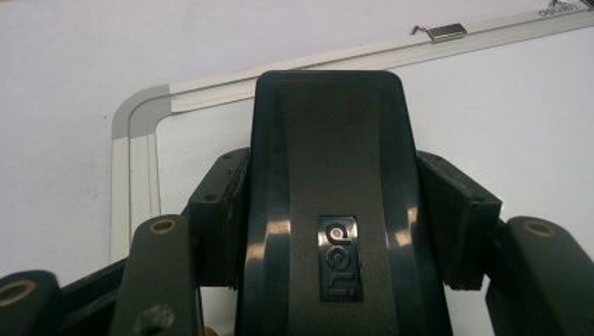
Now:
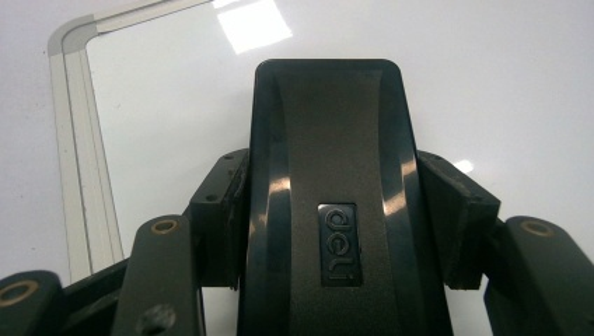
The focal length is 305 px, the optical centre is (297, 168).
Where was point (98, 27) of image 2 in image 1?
[173, 103]
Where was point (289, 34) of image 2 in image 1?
hidden
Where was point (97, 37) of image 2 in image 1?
[170, 117]
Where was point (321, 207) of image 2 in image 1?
moved
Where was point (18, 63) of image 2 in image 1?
[76, 130]
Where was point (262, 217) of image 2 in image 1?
moved
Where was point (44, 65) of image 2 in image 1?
[103, 136]
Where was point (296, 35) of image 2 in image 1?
hidden
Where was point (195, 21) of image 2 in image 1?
hidden
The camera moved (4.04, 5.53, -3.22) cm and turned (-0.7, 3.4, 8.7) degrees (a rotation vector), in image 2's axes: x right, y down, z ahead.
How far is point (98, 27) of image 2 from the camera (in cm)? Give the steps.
In image 1: (173, 103)
Lens distortion: small
Corrected for the turn = (173, 103) rotated by (0.7, -3.4, -8.7) degrees = (142, 119)
Parallax in y = 119 - 27 = 92 px
Pixels from centre = 119 - 168 = -49 px
Depth = (focal length · move down - pixels from centre · move ahead) / parallax = (305 · 5.53 - (-49) · (-3.22)) / 92 = (1686.65 - 157.78) / 92 = 1528.87 / 92 = 16.6 cm
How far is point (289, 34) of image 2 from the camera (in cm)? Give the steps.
In image 1: hidden, so can't triangulate
Depth by eye ≈ 16.2 cm
